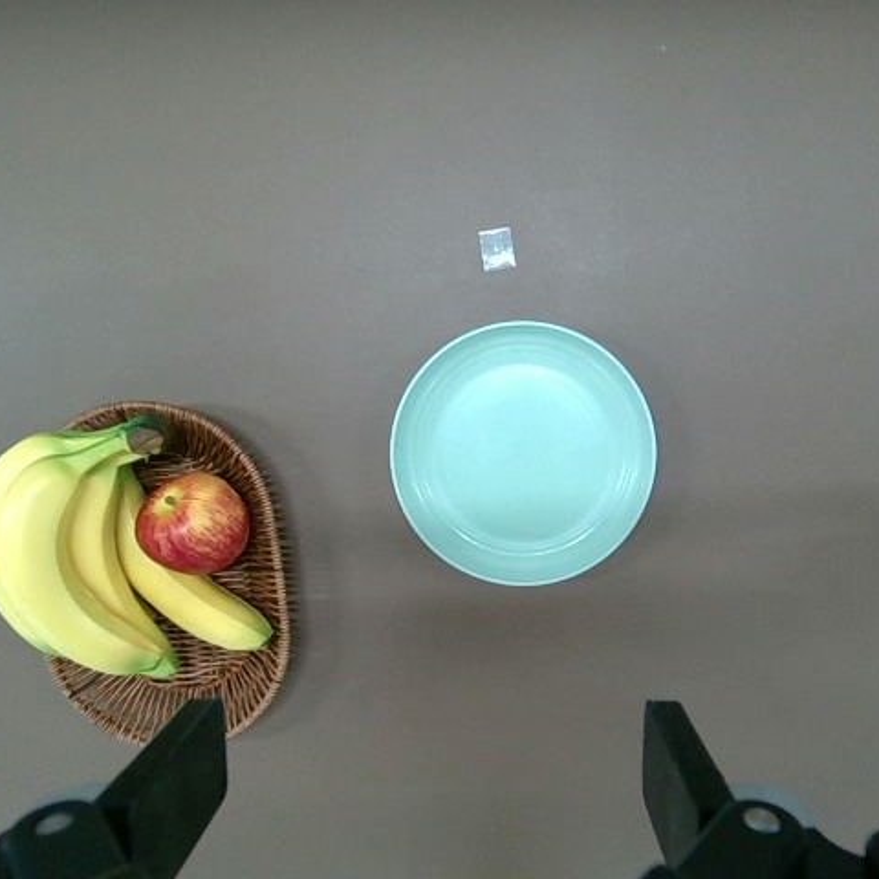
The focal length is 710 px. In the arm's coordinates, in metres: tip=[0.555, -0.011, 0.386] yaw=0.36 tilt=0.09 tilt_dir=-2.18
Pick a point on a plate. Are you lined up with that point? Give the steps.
Plate: at (522, 434)
Where the gripper would land: (506, 458)
Offset right in the image ≈ 0.012 m
Offset up in the image ≈ 0.018 m
Image right, in the arm's axes = (cos(yaw), sin(yaw)) = (cos(0.36), sin(0.36)) = (0.936, 0.352)
Image up, in the arm's axes = (-sin(yaw), cos(yaw)) = (-0.352, 0.936)
Move = offset right × image right + offset up × image up = 0.012 × (0.936, 0.352) + 0.018 × (-0.352, 0.936) = (0.005, 0.021) m
New position = tip + move = (0.555, -0.011) + (0.005, 0.021) = (0.560, 0.010) m
Length of the move = √(0.005² + 0.021²) = 0.022 m
Lined up (within 0.02 m)? 0.022 ≥ 0.02, so no
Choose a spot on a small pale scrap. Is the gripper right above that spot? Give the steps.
Small pale scrap: at (499, 255)
Where the gripper would land: (506, 458)
Offset right in the image ≈ -0.004 m
Offset up in the image ≈ 0.153 m
Image right, in the arm's axes = (cos(yaw), sin(yaw)) = (cos(0.36), sin(0.36)) = (0.936, 0.352)
Image up, in the arm's axes = (-sin(yaw), cos(yaw)) = (-0.352, 0.936)
Move = offset right × image right + offset up × image up = -0.004 × (0.936, 0.352) + 0.153 × (-0.352, 0.936) = (-0.058, 0.142) m
New position = tip + move = (0.555, -0.011) + (-0.058, 0.142) = (0.497, 0.131) m
Length of the move = √((-0.058)² + 0.142²) = 0.153 m
Lined up (within 0.02 m)? 0.153 ≥ 0.02, so no
